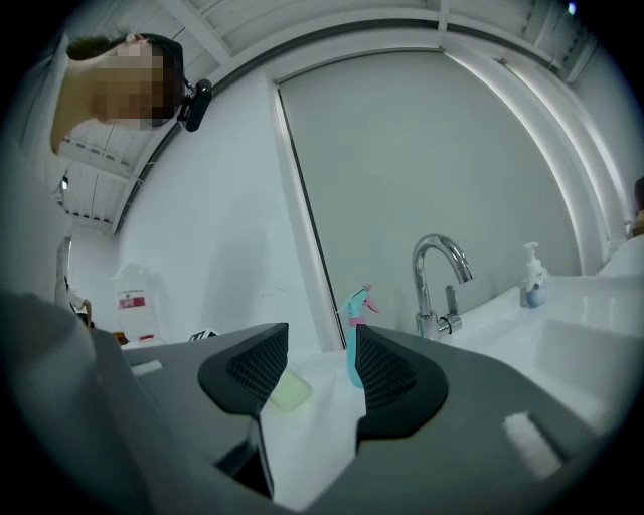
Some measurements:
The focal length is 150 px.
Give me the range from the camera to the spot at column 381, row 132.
21.4 inches
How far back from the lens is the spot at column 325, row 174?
23.1 inches
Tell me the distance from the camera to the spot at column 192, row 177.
25.1 inches
